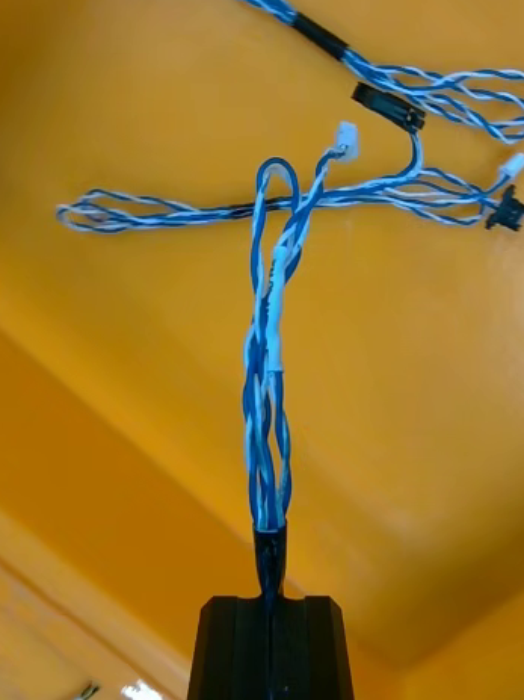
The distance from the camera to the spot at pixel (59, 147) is 20.7 centimetres.
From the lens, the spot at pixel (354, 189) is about 20.0 centimetres away.
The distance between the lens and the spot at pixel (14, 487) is 19.5 centimetres.
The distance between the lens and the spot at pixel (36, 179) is 21.2 centimetres.
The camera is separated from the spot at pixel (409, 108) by 18.9 centimetres.
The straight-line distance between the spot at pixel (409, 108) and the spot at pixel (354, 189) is 3.1 centimetres.
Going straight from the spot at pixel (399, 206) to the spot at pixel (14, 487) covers 15.8 centimetres.
